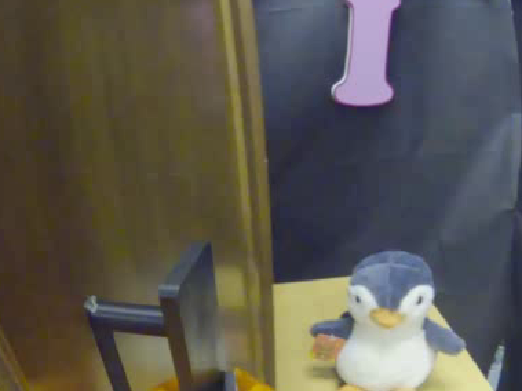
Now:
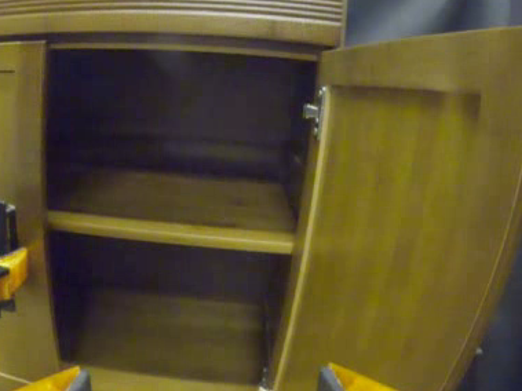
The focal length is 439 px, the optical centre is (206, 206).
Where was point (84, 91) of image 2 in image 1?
hidden
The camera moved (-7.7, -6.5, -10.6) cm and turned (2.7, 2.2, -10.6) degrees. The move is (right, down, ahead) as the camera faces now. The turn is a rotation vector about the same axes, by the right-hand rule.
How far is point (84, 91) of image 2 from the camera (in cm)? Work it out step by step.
Same point in image 1: hidden, so can't triangulate
Depth ≈ 79.9 cm
